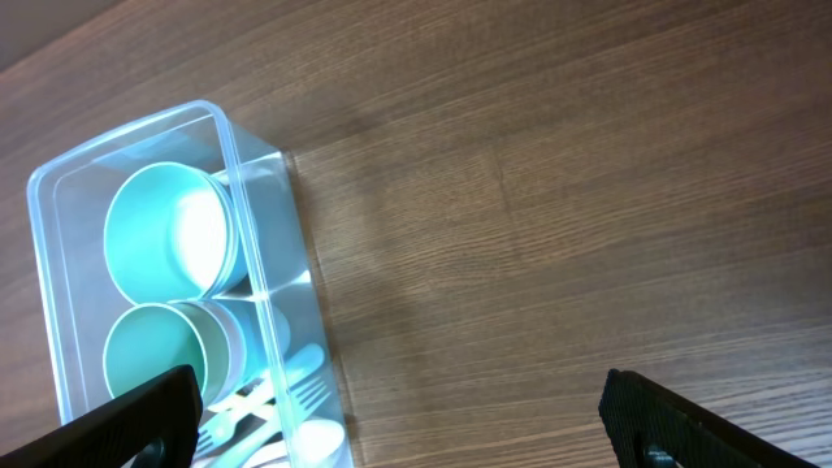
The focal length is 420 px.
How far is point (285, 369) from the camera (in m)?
0.27
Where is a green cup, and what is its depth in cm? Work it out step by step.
Position in the image: (165, 336)
Opposite edges: (105, 346), (229, 356)
Apparent size = √((229 - 105)² + (356 - 346)²) = 124 px
Actual size ≈ 7.9 cm
Distance = focal length · actual size / apparent size = 420 · 7.9 / 124 = 26.8 cm
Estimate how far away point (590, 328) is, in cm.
30.9
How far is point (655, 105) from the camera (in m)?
0.31
